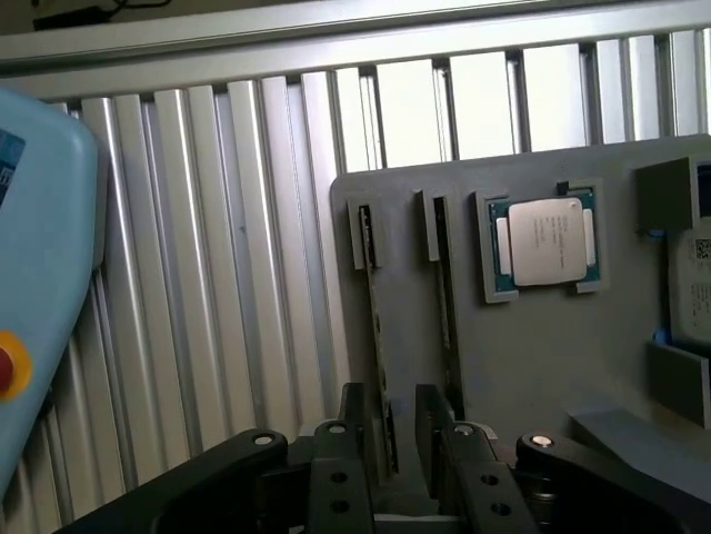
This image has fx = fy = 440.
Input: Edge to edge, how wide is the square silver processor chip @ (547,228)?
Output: roughly 0.038 m
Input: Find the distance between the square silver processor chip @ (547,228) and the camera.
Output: The depth is 0.218 m.
